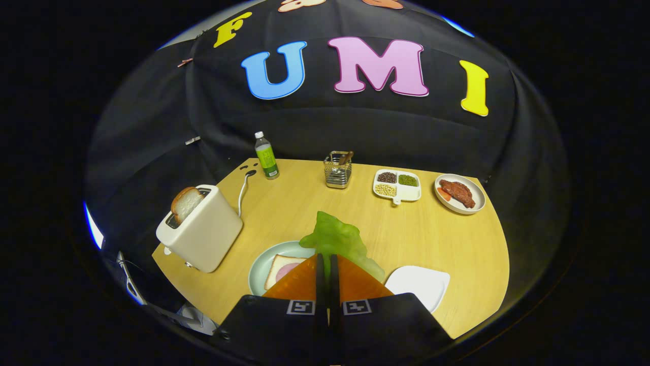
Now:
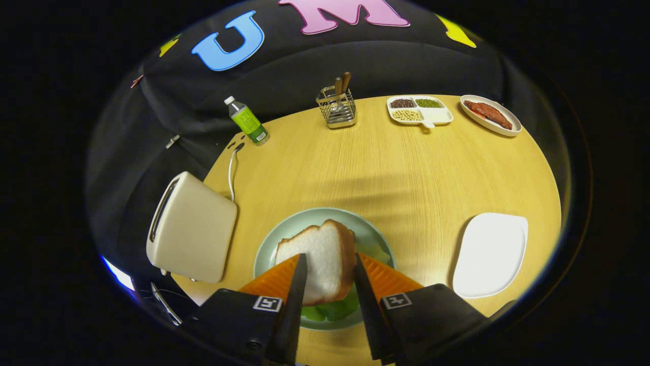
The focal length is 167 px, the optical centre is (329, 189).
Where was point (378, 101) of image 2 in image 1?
[370, 171]
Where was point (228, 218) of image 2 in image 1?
[235, 229]
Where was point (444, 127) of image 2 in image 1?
[410, 203]
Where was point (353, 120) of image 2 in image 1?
[345, 184]
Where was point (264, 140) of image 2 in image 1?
[274, 176]
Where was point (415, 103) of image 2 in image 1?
[397, 179]
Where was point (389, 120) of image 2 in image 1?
[370, 191]
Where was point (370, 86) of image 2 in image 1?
[371, 151]
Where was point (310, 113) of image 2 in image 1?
[316, 165]
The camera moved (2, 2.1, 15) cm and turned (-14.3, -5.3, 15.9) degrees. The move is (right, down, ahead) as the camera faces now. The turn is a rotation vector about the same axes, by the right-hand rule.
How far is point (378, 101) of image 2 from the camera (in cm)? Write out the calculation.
Match in image 1: (370, 171)
Lens distortion: too large to triangulate
Estimated depth ~ 43.9 cm
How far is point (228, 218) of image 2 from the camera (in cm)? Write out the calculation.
Match in image 1: (235, 229)
Lens distortion: too large to triangulate
Estimated depth ~ 29.6 cm
